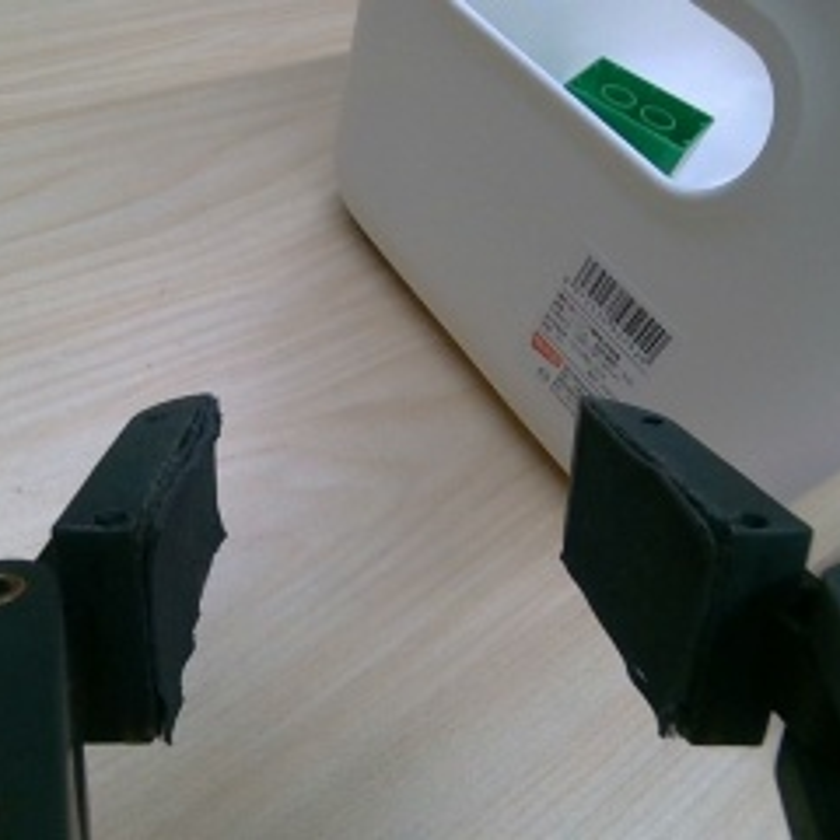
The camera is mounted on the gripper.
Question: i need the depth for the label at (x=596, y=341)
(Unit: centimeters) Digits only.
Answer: 16.1

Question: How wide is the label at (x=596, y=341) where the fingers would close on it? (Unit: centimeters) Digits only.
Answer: 2.7

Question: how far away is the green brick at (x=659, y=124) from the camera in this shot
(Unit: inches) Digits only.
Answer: 10.4

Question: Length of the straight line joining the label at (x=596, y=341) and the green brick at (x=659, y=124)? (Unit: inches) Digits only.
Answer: 5.8

